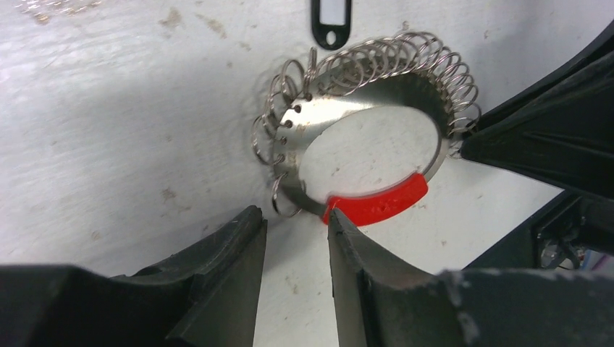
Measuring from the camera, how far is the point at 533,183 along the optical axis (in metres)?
0.290

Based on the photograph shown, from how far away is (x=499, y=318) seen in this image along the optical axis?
3.0cm

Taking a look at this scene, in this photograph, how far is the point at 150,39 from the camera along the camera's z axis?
4.57 inches

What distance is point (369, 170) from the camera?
184mm

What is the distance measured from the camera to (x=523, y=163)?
17.9cm

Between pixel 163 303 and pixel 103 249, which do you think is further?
pixel 103 249

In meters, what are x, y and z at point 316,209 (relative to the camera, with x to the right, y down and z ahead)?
(0.006, 0.017, 0.170)

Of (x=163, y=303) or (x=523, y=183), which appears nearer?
(x=163, y=303)

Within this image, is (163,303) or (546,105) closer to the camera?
(163,303)

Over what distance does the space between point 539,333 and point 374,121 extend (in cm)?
15.7

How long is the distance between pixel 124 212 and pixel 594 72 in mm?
224

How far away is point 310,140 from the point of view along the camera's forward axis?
0.160 meters

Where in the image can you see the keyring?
(377, 206)

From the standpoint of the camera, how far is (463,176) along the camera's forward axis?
0.761 ft

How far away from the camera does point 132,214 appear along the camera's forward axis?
125mm

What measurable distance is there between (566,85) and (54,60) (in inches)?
8.87

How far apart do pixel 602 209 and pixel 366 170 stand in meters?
0.303

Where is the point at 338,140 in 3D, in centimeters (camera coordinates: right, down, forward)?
(1.8, -2.0, 16.8)
